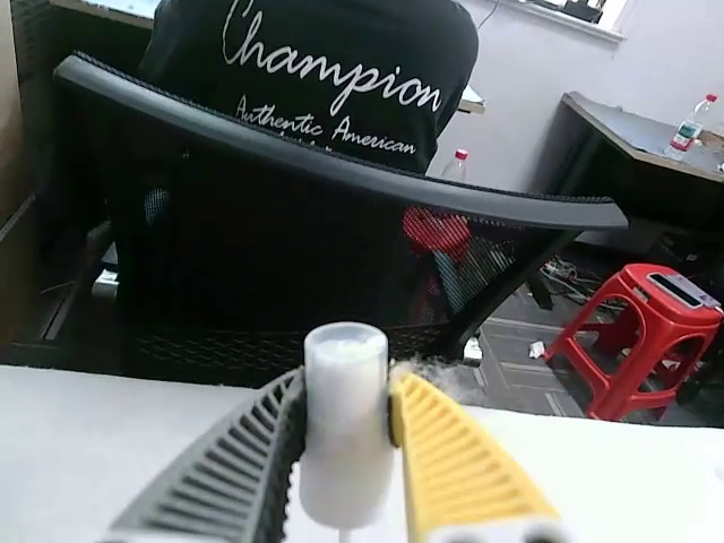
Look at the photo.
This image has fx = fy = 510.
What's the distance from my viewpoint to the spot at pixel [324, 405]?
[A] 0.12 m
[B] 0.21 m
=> A
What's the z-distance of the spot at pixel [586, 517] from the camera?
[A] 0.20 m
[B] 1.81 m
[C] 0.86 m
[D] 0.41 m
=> D
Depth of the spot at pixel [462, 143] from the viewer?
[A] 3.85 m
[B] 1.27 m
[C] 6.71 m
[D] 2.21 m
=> D
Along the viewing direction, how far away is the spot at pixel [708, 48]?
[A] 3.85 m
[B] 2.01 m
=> B
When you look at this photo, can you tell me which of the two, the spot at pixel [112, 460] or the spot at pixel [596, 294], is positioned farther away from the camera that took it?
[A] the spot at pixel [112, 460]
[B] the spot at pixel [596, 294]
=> B
